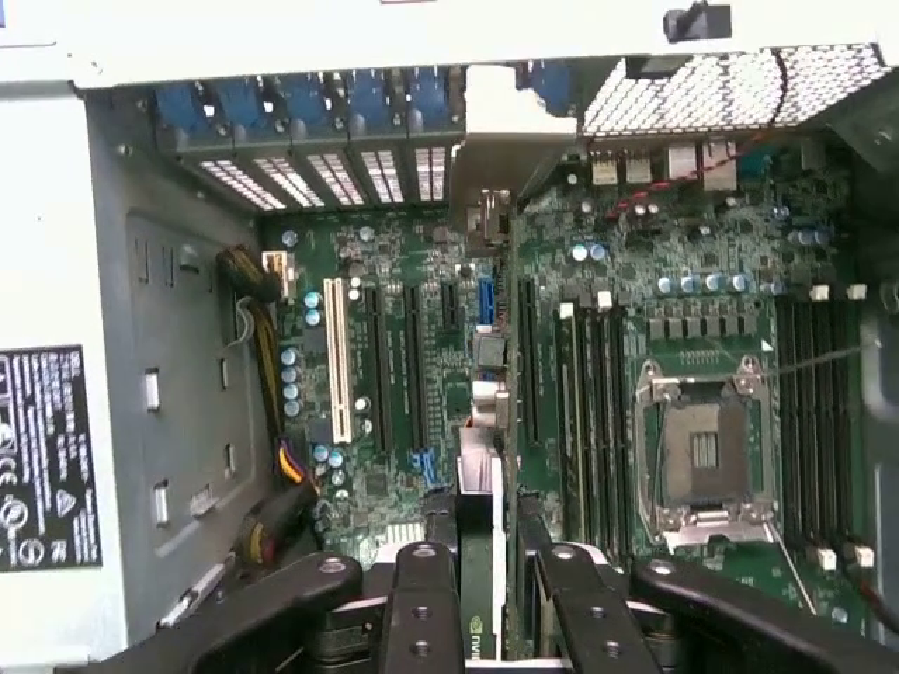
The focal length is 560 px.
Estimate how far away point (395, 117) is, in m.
0.192
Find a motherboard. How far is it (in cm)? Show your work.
Location: (684, 312)
Edges: (282, 394), (858, 390)
Apparent size = √((858 - 282)² + (394 - 390)²) = 576 px
Actual size ≈ 31.9 cm
Distance = focal length · actual size / apparent size = 560 · 31.9 / 576 = 31.0 cm
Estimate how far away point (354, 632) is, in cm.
9.5
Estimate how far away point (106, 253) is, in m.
0.161
